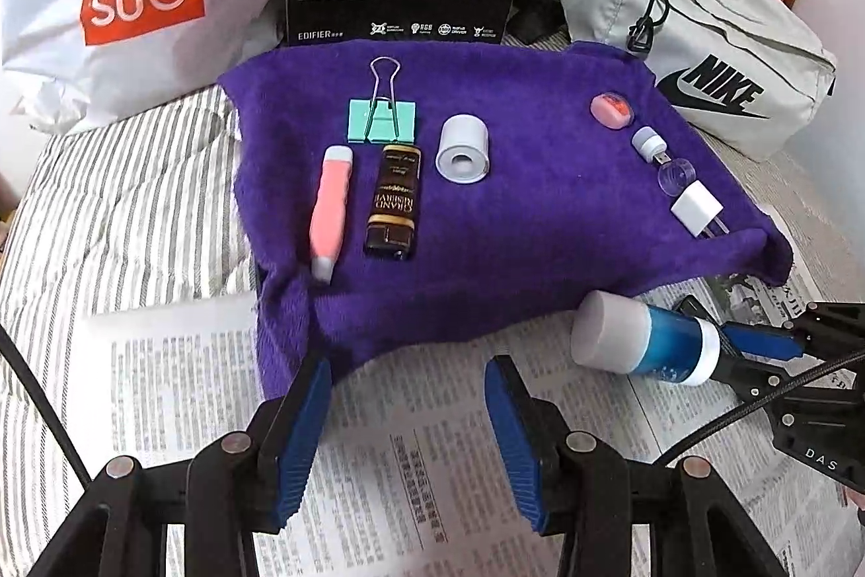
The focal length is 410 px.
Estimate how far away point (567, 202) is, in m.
0.24
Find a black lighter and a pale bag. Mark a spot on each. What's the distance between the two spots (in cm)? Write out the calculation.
Black lighter: pixel (390, 227), depth ≈ 19.7 cm
Pale bag: pixel (673, 21), depth ≈ 26.3 cm
Offset across the image ≈ 32.3 cm
Depth offset = 26.3 − 19.7 = 6.6 cm
Straight-line distance = √(offset across the image² + depth offset²) = √(32.3² + 6.6²) = 33.0 cm
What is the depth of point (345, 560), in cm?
12.4
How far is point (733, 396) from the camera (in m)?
0.17
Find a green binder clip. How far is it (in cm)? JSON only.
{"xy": [379, 119], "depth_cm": 24.2}
